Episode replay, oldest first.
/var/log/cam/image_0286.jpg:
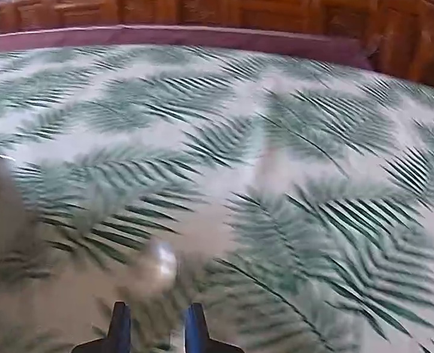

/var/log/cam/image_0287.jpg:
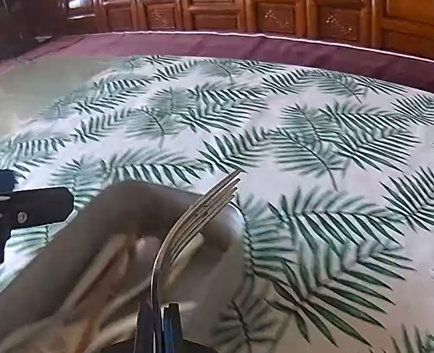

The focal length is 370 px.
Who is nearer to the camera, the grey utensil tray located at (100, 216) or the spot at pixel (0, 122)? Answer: Between the grey utensil tray located at (100, 216) and the spot at pixel (0, 122), the lens is nearest to the grey utensil tray located at (100, 216).
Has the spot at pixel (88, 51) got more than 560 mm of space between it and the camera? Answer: yes
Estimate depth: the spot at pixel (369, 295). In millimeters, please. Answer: Along the camera's viewing axis, the spot at pixel (369, 295) is 248 mm out.
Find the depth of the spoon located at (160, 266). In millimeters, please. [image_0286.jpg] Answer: The camera is separated from the spoon located at (160, 266) by 241 mm.
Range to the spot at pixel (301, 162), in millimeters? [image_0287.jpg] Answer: Judging by eye, the spot at pixel (301, 162) is 386 mm from the camera.
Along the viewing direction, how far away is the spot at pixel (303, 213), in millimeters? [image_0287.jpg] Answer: The spot at pixel (303, 213) appears at a camera distance of 324 mm.
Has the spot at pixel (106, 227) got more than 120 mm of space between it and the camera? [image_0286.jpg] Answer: yes
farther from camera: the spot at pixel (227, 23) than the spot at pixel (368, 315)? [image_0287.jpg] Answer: yes
